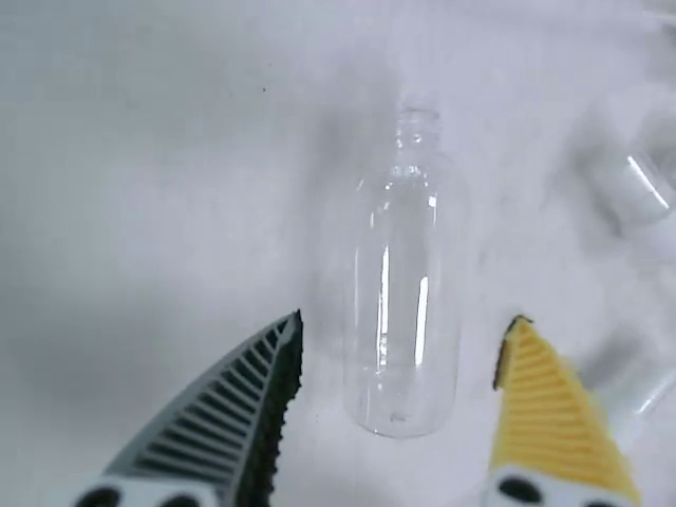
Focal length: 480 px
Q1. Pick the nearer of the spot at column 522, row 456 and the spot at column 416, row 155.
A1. The spot at column 522, row 456.

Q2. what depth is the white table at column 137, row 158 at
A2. About 174 millimeters.

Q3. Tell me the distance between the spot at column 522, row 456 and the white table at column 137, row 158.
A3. About 156 millimeters.

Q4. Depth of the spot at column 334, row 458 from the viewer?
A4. About 213 millimeters.

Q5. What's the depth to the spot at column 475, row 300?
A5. About 187 millimeters.

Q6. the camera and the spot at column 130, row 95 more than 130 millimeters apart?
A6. Yes.

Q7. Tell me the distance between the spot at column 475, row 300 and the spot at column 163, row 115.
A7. About 135 millimeters.

